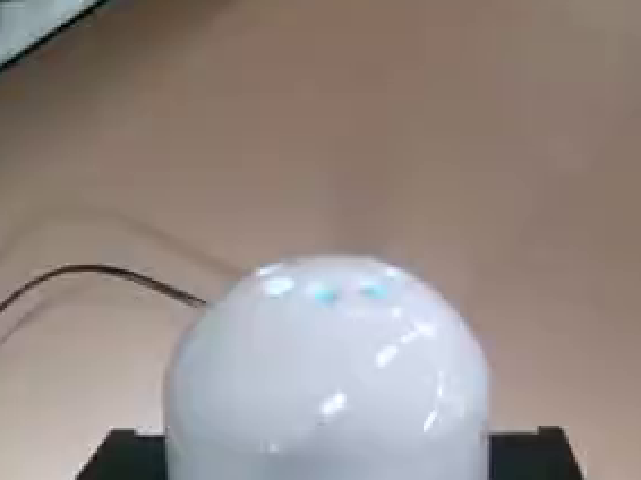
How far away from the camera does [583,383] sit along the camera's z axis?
530 mm

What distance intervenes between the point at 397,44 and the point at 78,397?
29.4 cm

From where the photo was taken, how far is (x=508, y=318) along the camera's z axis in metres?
0.536

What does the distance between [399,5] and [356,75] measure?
62mm

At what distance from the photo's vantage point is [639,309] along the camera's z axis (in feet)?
1.791

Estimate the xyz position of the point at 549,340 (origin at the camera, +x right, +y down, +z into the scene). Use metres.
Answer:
(0.141, 0.062, 0.534)

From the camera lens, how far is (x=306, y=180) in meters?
0.545

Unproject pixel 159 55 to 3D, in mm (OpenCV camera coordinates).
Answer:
(-100, -117, 555)

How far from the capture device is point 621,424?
52.6 cm

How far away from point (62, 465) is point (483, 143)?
31.4cm

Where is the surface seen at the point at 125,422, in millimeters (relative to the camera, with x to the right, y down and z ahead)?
(-106, 99, 498)

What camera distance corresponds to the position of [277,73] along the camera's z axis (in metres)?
0.561

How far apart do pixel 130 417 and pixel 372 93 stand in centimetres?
24.6

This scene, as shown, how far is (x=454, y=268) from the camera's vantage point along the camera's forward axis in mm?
540

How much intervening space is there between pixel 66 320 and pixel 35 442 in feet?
0.219

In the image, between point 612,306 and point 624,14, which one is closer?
point 612,306

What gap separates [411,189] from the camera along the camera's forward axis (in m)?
0.551

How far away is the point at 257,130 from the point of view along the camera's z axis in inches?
21.64

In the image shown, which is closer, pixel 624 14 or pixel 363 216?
pixel 363 216

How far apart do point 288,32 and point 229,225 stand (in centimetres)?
13.6

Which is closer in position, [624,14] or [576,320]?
[576,320]
